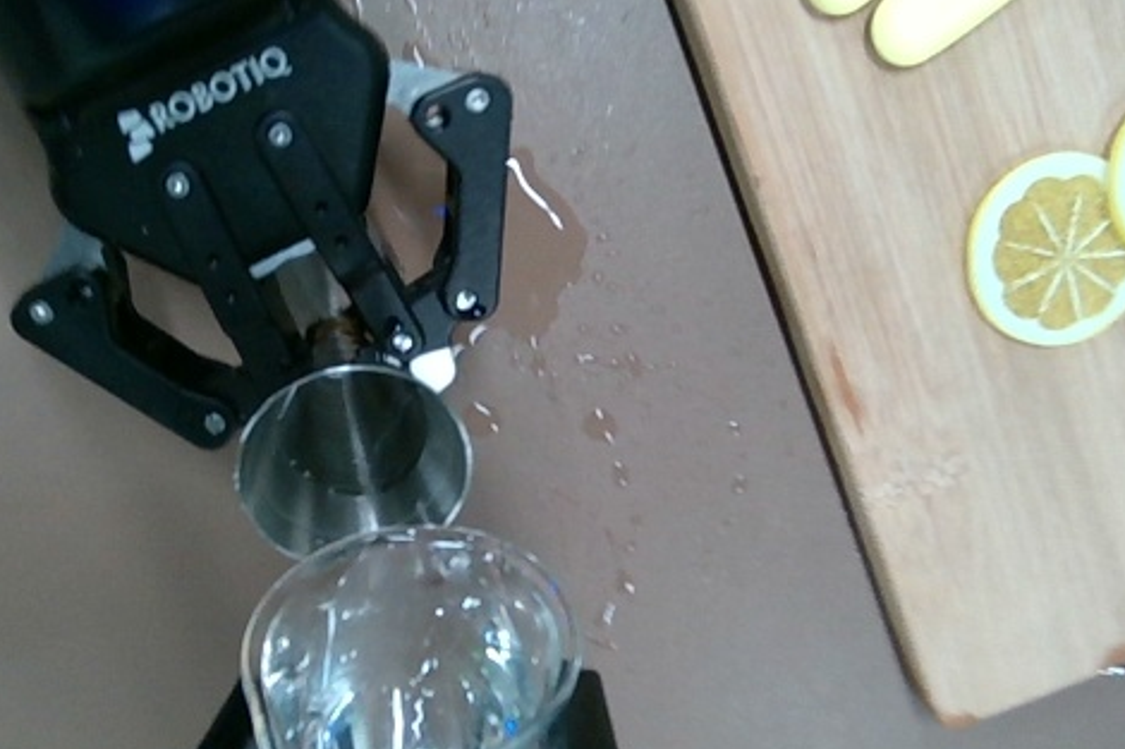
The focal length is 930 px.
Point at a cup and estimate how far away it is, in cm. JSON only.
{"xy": [355, 463], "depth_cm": 19.2}
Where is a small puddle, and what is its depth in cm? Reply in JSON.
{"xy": [542, 197], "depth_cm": 29.5}
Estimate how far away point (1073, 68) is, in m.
0.27
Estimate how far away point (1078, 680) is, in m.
0.32
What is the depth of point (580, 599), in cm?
32.3
